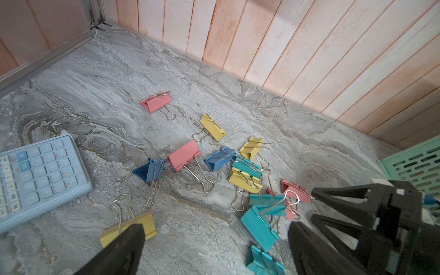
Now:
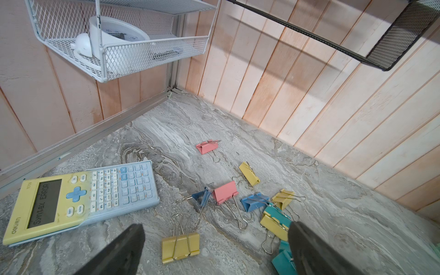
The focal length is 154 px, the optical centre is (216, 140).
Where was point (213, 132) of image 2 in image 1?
[164, 81]
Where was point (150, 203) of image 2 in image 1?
[76, 193]
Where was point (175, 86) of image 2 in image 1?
[103, 21]
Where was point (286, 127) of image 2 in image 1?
[253, 65]
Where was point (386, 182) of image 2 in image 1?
[348, 111]
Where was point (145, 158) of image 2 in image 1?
[63, 131]
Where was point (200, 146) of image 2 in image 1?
[145, 103]
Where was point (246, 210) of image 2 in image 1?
[211, 169]
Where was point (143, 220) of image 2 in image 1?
[73, 215]
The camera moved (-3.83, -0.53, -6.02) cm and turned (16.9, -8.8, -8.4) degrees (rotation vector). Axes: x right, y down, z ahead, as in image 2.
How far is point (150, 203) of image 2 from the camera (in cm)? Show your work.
Same point in image 1: (76, 193)
Lens distortion: small
Without the rotation = (76, 193) rotated by (-16.9, 8.8, 8.4) degrees = (91, 219)
Parallax in x = 91 - 150 = -59 px
Pixels from centre = 91 - 216 = -125 px
Depth = (focal length * move right - pixels from centre * move ahead) / parallax = (154 * (-3.83) - (-125) * (-6.02)) / (-59) = (-589.82 - 752.5) / (-59) = -1342.32 / (-59) = 22.8 cm
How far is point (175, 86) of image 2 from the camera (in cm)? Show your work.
Same point in image 1: (103, 21)
Lens distortion: small, but non-square pixels can throw off triangulation
Estimated depth: about 58.1 cm
